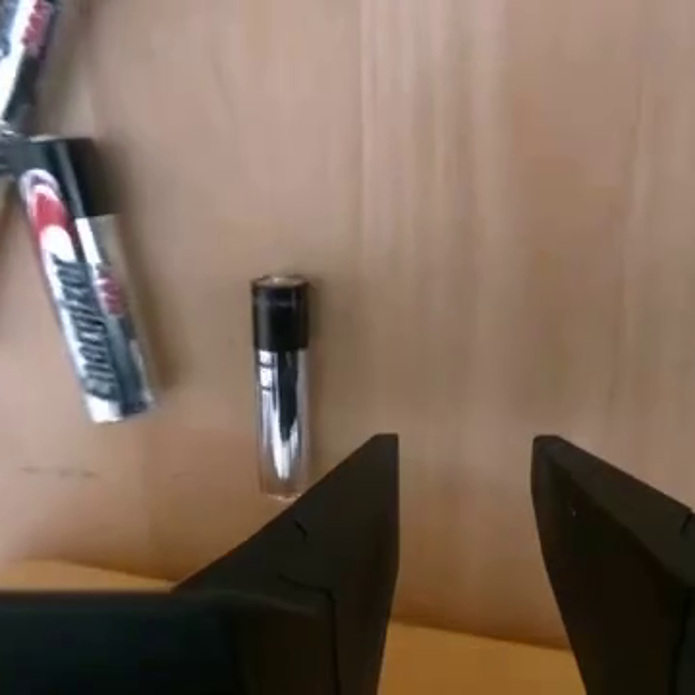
Measured only along the gripper's pointing direction, how far away from the fingertips is the batteries seen at <85, 290>?
=> 6 millimetres
Would lining up on the batteries seen at <85, 290> mean heading right?
A: No
B: Yes
=> A
